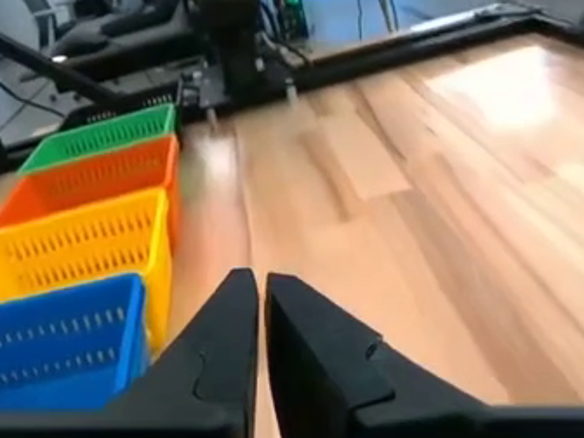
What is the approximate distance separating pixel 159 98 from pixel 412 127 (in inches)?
12.45

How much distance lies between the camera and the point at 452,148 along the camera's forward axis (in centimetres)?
50.7

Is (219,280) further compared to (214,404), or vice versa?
(219,280)

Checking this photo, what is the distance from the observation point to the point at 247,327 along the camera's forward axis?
0.079m

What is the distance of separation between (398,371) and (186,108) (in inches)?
26.18

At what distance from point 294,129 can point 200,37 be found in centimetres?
19.3

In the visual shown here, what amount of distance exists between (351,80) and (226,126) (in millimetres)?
169

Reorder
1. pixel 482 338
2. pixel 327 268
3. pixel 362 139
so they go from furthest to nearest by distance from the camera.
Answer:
1. pixel 362 139
2. pixel 327 268
3. pixel 482 338

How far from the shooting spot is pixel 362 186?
0.482m

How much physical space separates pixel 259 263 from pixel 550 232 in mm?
192

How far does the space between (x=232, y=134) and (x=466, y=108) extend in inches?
9.89

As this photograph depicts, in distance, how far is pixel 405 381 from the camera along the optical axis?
6.8cm

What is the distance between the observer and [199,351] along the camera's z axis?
0.070 meters

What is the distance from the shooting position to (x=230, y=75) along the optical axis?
707 mm

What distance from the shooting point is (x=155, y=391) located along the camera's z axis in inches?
2.37

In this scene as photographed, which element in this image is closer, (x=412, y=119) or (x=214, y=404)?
(x=214, y=404)

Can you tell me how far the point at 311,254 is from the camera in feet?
1.353

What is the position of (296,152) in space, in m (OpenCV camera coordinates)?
(0.003, -0.068, 0.573)

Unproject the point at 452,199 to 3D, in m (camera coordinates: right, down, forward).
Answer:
(0.118, -0.016, 0.440)

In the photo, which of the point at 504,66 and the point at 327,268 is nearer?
the point at 327,268

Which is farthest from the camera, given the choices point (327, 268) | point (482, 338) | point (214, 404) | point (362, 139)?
point (362, 139)

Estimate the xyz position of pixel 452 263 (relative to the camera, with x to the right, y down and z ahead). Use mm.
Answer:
(100, 28, 377)

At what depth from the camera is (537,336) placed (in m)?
0.315
